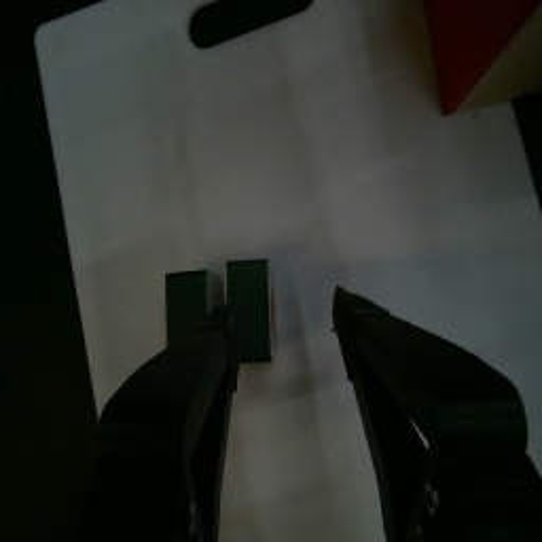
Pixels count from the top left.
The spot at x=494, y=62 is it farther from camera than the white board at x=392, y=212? No.
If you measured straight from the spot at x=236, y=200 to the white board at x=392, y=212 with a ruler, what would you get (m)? The spot at x=236, y=200 and the white board at x=392, y=212 are 0.094 metres apart.
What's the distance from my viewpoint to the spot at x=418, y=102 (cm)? From where the picture was taken, the spot at x=418, y=102 is about 20.1 centimetres away.
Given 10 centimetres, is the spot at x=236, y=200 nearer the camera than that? No.
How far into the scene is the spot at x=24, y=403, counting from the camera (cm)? Seen from the camera, the spot at x=24, y=403 lies at a depth of 20.2 centimetres.
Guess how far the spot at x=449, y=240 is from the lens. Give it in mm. The spot at x=449, y=240 is at a depth of 194 millimetres.
